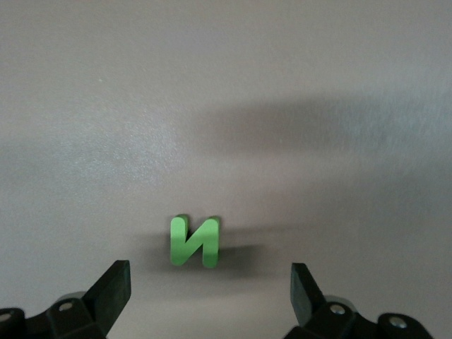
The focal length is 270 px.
**tcp to the green letter along the approach axis, how far**
~0.8cm

**how much do i slide the jaws over and up or down so they're lined up on the green letter**
0.3cm to the left; 2.2cm up

